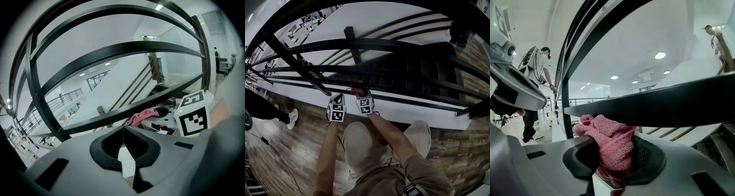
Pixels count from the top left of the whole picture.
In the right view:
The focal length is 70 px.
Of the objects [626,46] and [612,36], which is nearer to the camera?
[612,36]

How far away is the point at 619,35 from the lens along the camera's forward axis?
296.0 cm

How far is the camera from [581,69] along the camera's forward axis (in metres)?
4.894

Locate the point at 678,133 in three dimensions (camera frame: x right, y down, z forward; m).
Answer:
(1.287, 0.711, 1.025)

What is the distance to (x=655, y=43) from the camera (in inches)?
125.86

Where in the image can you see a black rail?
(692, 101)

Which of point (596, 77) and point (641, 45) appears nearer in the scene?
point (641, 45)

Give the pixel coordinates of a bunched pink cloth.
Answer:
[609,141]

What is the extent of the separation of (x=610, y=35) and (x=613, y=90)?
482.2 cm

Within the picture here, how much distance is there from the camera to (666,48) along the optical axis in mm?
3435

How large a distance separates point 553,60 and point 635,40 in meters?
4.971

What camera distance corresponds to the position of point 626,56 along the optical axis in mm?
4437

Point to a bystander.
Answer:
[530,124]

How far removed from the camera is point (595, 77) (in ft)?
19.784

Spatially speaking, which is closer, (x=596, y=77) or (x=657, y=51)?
(x=657, y=51)

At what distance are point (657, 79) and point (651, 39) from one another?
4470 millimetres

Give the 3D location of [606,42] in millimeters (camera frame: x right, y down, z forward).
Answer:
(-322, -3004, 3317)

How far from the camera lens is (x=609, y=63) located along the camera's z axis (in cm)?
495.7

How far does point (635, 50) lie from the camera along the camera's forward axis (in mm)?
3914

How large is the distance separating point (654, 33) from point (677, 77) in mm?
3450
